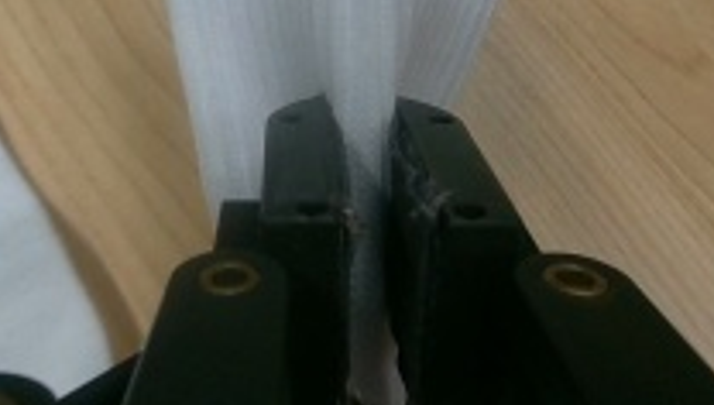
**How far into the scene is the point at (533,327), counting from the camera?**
0.070 m

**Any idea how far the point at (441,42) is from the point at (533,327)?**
0.067 m

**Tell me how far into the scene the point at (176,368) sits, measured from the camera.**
0.061 m

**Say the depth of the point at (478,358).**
0.082 m

